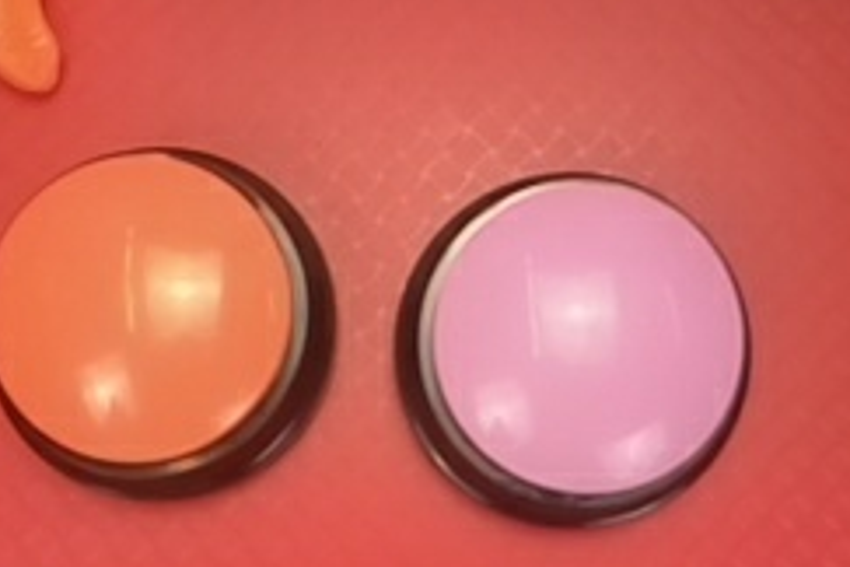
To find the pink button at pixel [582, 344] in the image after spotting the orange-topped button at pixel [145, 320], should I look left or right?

right

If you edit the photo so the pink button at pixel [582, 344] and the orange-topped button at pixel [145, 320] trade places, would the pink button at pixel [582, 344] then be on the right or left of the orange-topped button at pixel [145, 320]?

left

